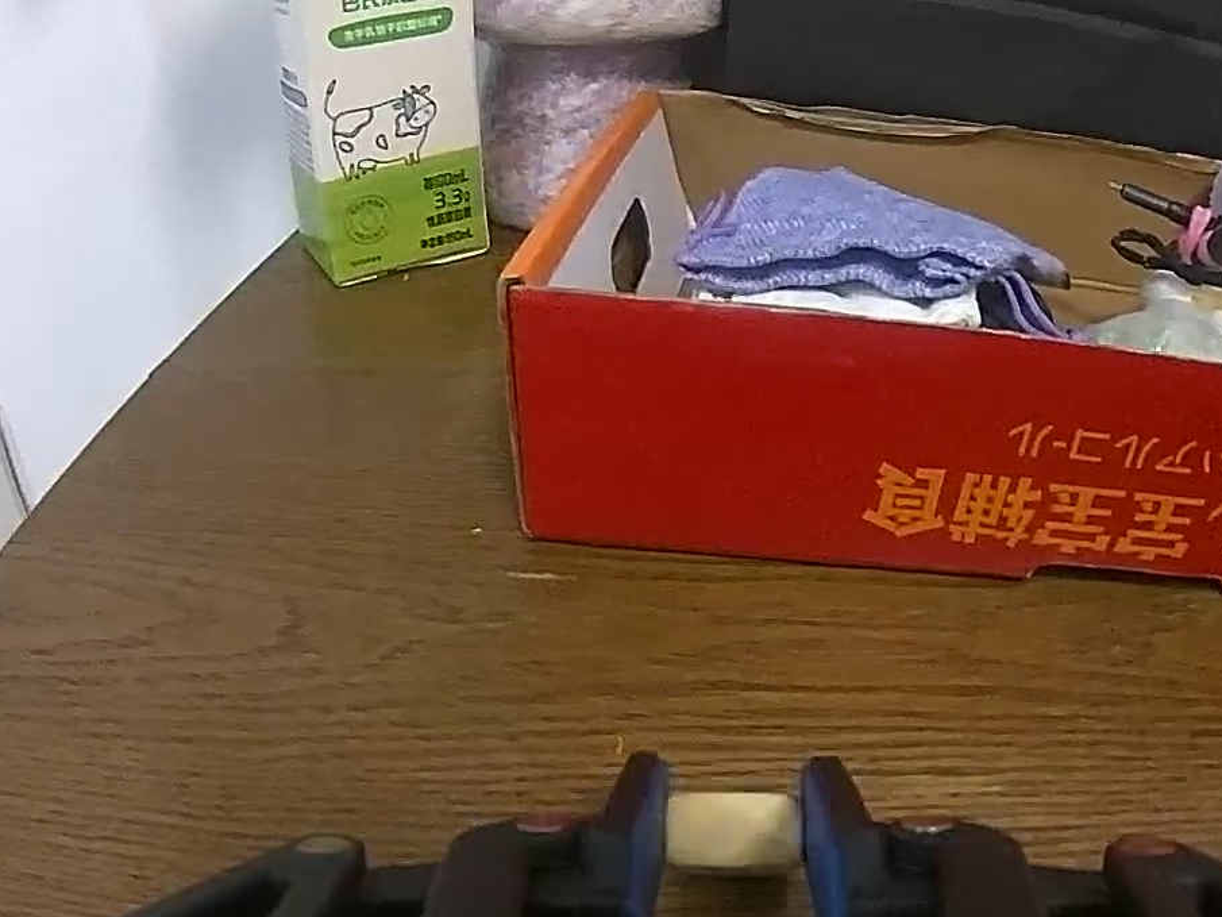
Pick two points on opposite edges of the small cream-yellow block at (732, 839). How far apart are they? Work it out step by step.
Real span: about 1.2 cm
Opposite edges: (731, 873), (734, 791)
Span in pixels = sqrt((734 - 731)^2 + (873 - 791)^2) = 82 px
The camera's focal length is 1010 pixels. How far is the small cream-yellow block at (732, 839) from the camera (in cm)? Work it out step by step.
Distance from the camera = focal length * real span / span in pixels = 1010 * 1.2 / 82 = 14.8 cm
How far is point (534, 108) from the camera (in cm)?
40.7
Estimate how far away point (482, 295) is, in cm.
38.3
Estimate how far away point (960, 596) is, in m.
0.249
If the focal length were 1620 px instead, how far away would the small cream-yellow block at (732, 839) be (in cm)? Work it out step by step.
Distance from the camera = focal length * real span / span in pixels = 1620 * 1.2 / 82 = 23.7 cm
